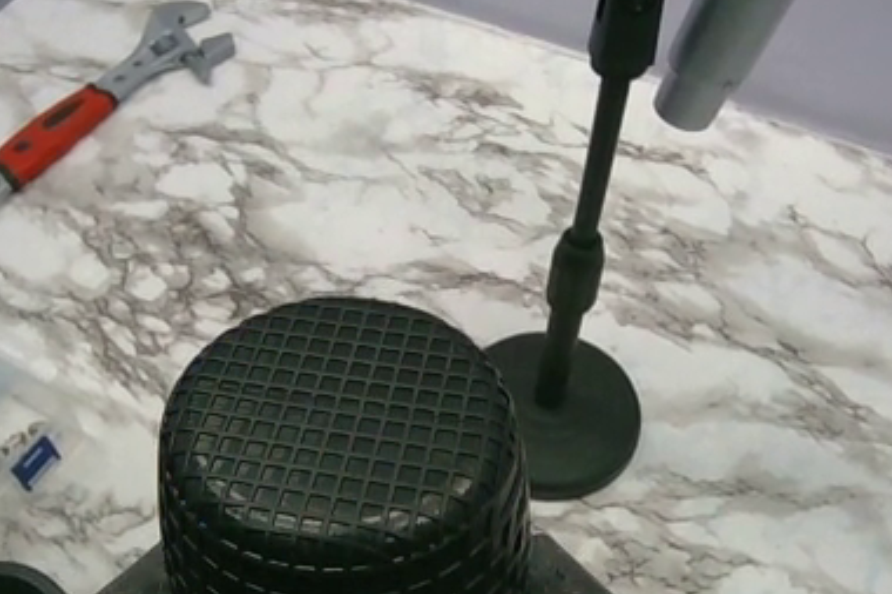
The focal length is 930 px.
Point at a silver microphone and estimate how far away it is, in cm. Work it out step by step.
Location: (731, 22)
Opposite edges: (682, 25), (751, 65)
Apparent size = sqrt((751 - 682)^2 + (65 - 25)^2) = 80 px
Actual size: about 2.9 cm
Depth = focal length * actual size / apparent size = 930 * 2.9 / 80 = 33.7 cm
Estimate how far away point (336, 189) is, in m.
0.65
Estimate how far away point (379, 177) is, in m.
0.65
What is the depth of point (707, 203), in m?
0.63
